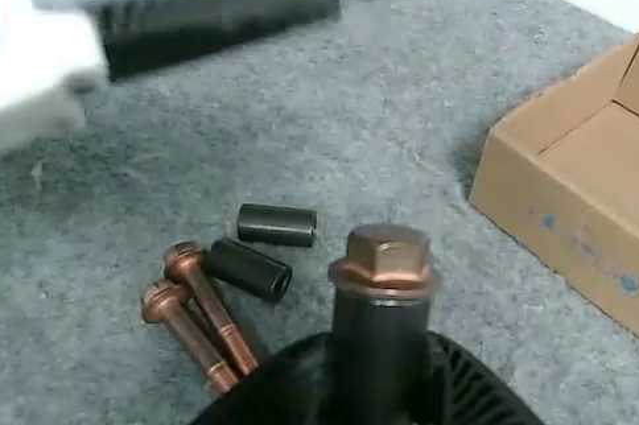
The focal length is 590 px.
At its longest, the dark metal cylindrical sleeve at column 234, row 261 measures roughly 3.7 cm.
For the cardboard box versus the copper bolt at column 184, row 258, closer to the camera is the copper bolt.
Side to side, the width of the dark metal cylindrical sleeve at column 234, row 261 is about 1.7 cm.
